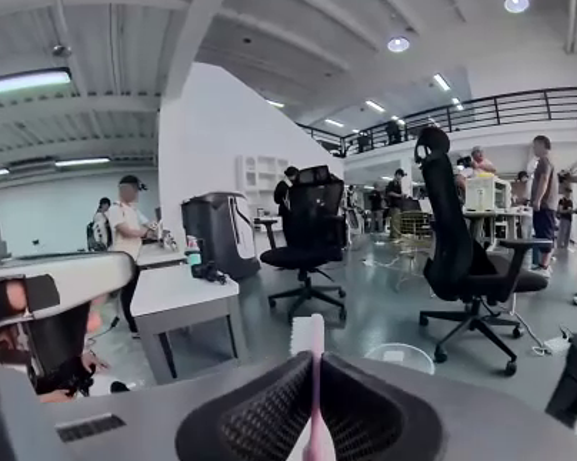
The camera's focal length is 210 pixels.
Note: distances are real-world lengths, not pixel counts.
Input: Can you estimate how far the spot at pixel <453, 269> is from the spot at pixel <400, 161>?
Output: 646 centimeters
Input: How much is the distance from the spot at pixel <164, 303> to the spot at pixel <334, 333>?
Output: 103 centimeters
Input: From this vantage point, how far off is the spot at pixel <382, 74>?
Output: 609 centimeters
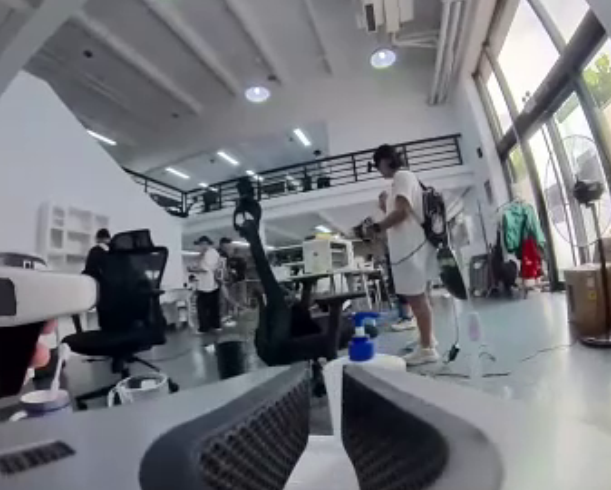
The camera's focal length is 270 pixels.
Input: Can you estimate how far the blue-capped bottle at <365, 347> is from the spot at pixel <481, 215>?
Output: 608 centimeters
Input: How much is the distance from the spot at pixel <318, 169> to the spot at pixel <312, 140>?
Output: 113 centimeters
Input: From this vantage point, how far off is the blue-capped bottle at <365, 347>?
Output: 30 centimeters
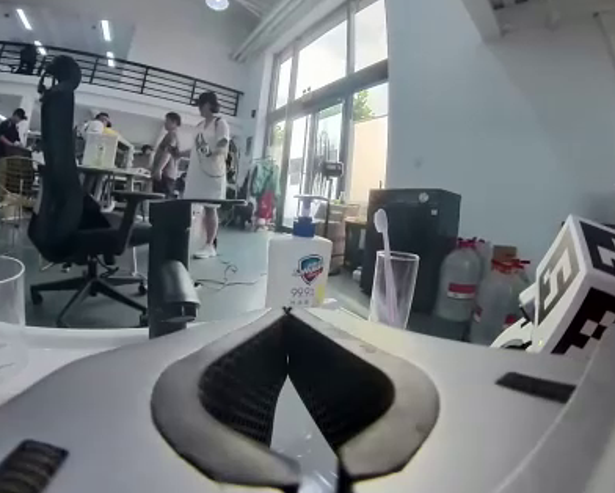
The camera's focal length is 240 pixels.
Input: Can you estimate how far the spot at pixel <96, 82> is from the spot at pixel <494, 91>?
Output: 780 centimeters
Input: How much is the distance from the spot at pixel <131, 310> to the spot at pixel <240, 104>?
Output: 656 centimeters
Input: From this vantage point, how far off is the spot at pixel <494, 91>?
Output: 165 centimeters
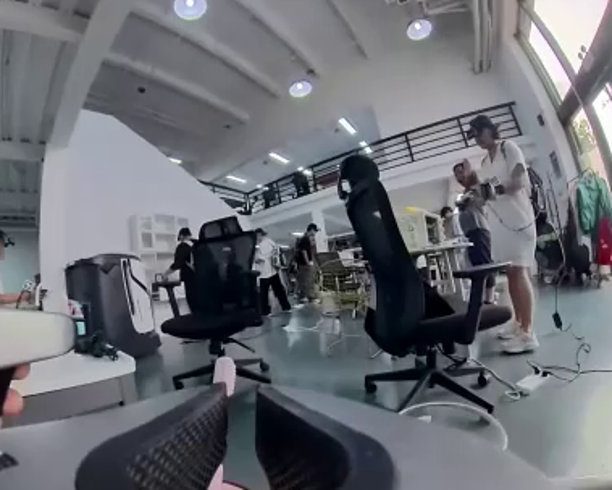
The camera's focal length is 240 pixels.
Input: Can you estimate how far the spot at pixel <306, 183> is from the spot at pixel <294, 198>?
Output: 66 centimeters
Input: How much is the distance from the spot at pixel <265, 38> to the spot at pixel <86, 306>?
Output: 710 centimeters
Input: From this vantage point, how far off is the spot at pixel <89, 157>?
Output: 266 centimeters
